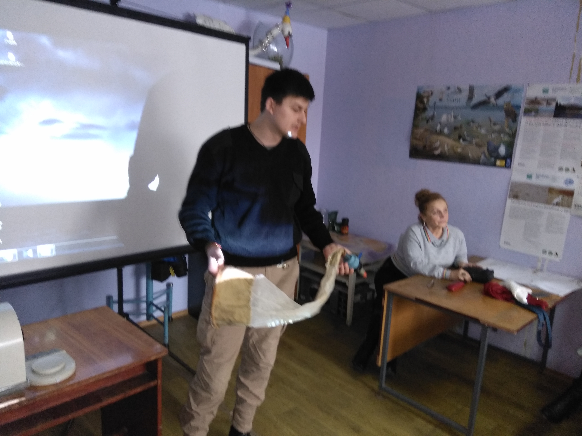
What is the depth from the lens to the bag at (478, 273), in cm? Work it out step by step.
Edge pixels: (463, 267), (493, 273)
True span across the view ≈ 21.0 cm
Span in the image = √((493 - 463)² + (273 - 267)²) = 31 px
Focal length ≈ 350 px
Distance from the camera = focal length · true span / span in the image = 350 · 21.0 / 31 = 237.1 cm
